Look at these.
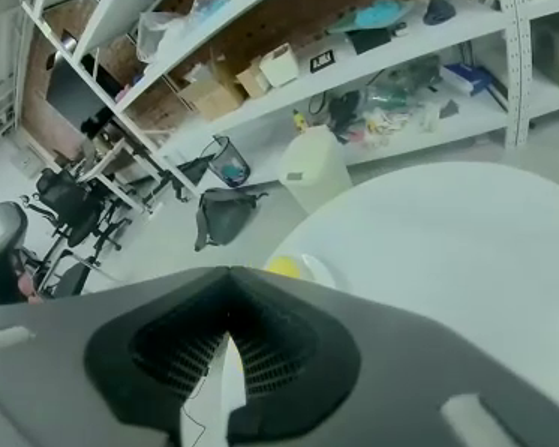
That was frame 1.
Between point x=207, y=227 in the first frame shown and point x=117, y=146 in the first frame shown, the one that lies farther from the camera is point x=117, y=146 in the first frame shown.
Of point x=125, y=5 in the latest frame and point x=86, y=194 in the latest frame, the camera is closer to point x=125, y=5 in the latest frame.
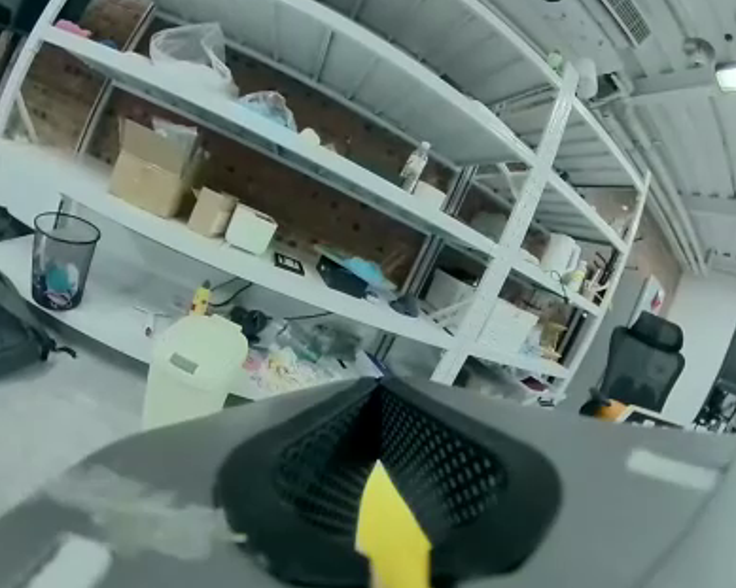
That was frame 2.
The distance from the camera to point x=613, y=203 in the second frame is 211.5 centimeters.
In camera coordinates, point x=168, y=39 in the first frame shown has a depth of 73.8 centimeters.
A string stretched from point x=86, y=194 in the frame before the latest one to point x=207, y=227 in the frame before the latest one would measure 162.2 centimeters.
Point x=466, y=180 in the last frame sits 153.4 centimeters from the camera.
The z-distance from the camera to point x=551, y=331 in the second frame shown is 157.4 centimeters.
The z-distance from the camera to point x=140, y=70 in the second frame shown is 52.6 centimeters.
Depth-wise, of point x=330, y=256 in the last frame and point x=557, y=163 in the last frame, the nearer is point x=330, y=256 in the last frame.
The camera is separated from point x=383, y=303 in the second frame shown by 117.7 centimeters.
